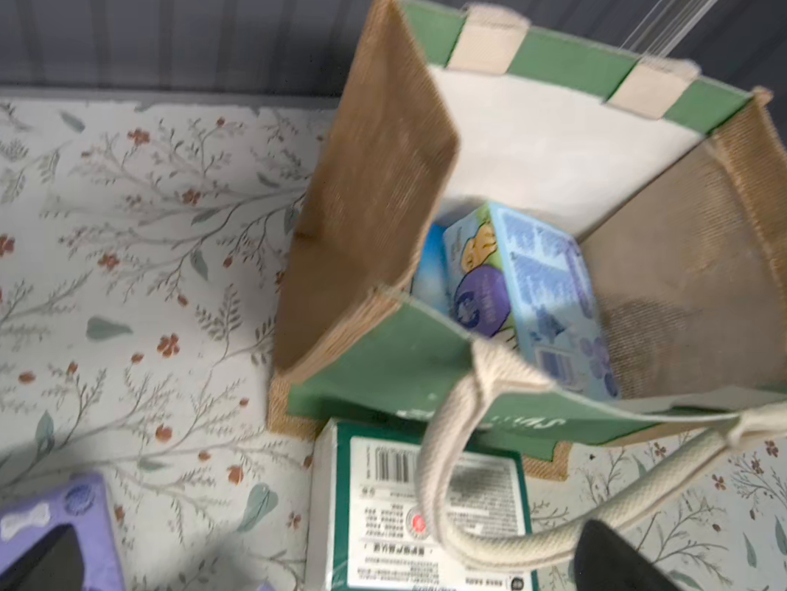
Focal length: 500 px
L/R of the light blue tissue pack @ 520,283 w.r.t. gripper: Right
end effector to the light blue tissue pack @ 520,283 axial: 22 cm
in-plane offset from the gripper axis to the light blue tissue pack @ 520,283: Right by 13 cm, then down by 7 cm
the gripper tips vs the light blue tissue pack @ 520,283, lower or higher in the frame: Lower
